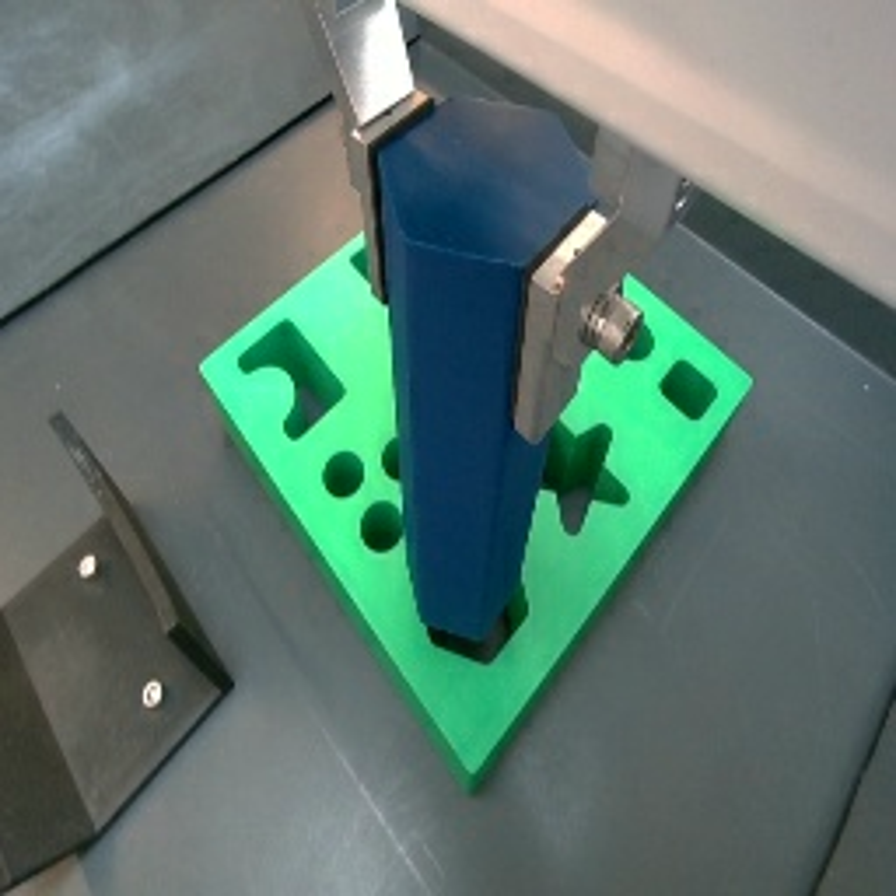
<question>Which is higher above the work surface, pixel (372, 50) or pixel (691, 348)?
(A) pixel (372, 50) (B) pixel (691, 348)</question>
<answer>A</answer>
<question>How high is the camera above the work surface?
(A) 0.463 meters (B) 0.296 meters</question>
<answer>B</answer>
